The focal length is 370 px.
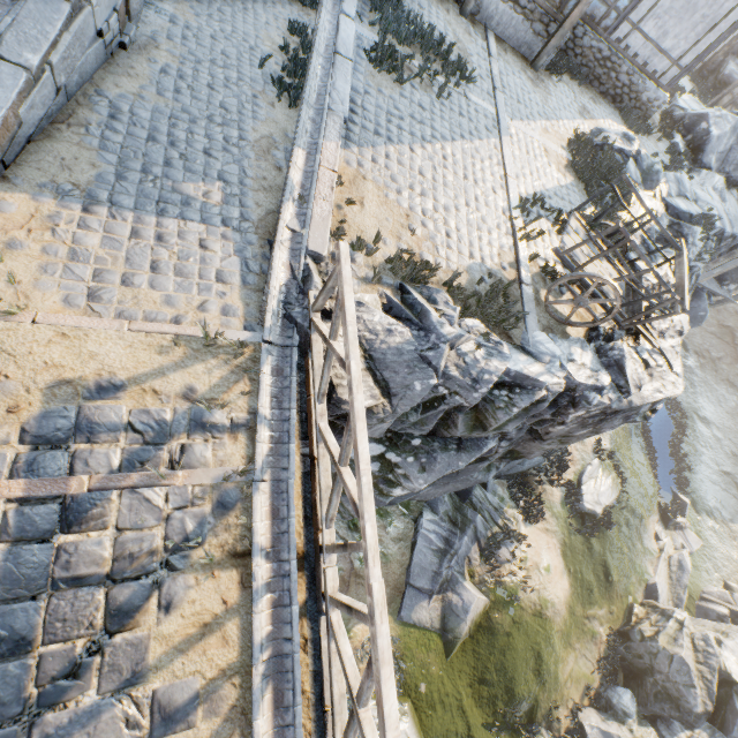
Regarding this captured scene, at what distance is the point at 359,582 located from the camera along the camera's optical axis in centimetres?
1010

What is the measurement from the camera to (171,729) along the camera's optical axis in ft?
9.33

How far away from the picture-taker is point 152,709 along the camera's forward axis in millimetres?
2840

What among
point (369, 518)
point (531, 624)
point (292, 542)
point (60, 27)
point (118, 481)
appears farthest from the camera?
point (531, 624)

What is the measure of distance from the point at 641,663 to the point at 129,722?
772 inches

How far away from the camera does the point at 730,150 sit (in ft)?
47.0

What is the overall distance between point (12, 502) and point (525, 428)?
769 cm

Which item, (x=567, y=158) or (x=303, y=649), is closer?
(x=303, y=649)

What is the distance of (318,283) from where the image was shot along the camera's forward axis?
181 inches

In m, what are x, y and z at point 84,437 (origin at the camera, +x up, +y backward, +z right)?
(-0.60, -3.25, -2.50)

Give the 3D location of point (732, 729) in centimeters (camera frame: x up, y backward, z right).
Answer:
(-1350, -1382, 1363)

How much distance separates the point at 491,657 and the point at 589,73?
19.4 metres

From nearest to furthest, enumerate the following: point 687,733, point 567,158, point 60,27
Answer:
point 60,27
point 567,158
point 687,733

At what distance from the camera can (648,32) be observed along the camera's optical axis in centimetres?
1148

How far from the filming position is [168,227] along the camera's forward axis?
4.62 meters

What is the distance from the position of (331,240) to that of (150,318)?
265cm

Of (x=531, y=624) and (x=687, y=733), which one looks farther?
(x=687, y=733)

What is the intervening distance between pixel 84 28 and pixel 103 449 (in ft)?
18.9

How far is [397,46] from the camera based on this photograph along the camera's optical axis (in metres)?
8.09

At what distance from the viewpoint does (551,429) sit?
731cm

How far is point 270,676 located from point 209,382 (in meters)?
2.74

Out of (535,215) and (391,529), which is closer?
(535,215)

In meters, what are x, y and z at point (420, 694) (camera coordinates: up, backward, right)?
(-9.04, -10.23, 1.42)
